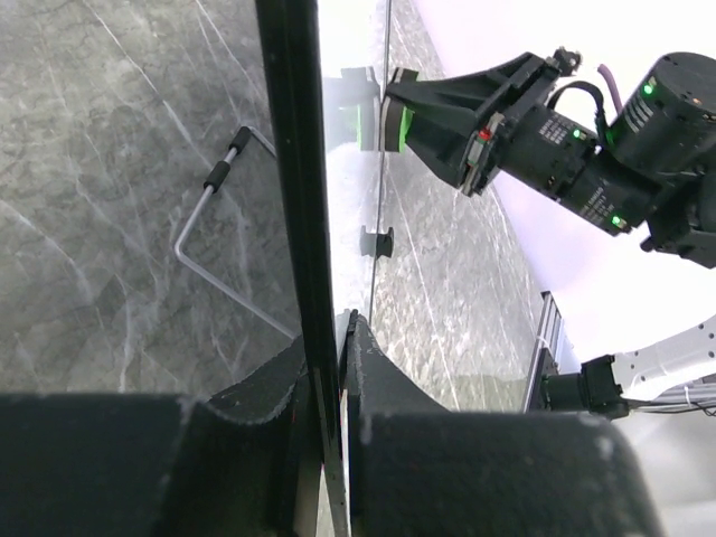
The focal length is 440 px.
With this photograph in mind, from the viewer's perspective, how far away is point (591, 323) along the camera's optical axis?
973 mm

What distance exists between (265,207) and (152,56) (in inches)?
5.15

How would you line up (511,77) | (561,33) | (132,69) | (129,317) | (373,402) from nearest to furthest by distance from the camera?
(373,402), (129,317), (132,69), (511,77), (561,33)

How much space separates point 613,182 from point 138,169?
1.050ft

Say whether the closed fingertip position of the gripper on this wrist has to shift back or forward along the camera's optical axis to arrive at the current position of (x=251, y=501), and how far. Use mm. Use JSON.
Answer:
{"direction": "back", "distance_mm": 107}

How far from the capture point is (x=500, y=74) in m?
0.33

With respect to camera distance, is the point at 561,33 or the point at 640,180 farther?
the point at 561,33

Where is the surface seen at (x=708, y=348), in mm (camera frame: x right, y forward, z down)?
(420, 516, 92)

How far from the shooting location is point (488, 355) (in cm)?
62.2

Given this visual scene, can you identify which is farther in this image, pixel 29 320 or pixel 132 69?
pixel 132 69

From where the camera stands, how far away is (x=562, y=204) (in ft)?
1.09

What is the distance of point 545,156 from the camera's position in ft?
1.05

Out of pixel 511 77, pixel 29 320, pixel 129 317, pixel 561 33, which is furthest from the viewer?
pixel 561 33

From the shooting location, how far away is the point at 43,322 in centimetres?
21.2

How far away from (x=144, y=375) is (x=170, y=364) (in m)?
0.02

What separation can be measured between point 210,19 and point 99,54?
0.391 ft

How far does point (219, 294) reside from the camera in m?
0.30

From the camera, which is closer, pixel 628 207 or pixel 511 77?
pixel 628 207

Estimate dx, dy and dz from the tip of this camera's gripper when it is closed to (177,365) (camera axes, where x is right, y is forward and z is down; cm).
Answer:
(-10.1, 11.1, 3.8)

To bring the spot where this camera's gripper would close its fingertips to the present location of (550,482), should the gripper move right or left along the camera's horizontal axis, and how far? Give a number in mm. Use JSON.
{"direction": "right", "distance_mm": 20}

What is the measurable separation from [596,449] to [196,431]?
3.0cm

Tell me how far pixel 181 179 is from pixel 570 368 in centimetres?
92.7

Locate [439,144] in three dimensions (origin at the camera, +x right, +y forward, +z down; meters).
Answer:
(0.067, 0.354, -0.102)

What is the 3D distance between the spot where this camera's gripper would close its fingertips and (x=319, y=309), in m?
0.07

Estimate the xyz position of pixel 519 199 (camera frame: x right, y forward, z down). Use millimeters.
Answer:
(335, 897, -147)

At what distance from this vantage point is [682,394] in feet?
2.81

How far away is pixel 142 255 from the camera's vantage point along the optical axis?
0.857ft
